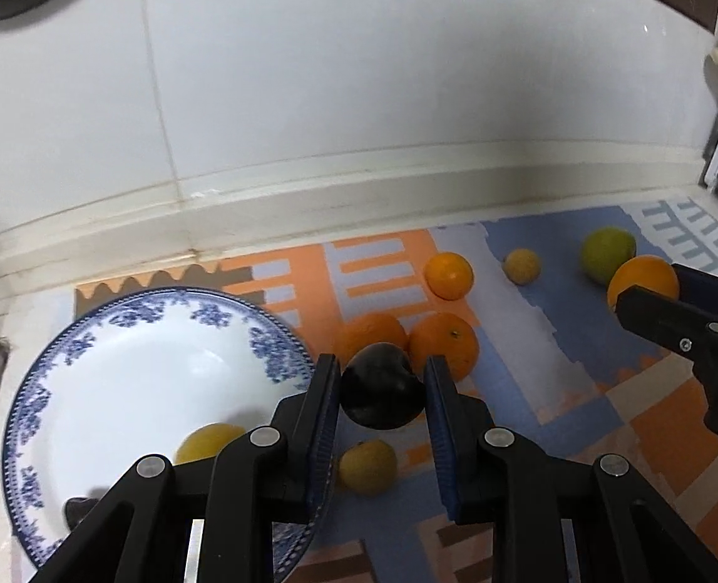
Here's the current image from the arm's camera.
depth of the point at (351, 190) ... 11.7 inches
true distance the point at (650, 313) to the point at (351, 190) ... 9.3 inches
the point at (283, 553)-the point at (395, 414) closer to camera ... The point at (395, 414)
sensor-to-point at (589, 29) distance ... 9.6 inches
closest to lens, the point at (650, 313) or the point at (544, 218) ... The point at (650, 313)
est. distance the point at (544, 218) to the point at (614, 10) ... 9.0 inches
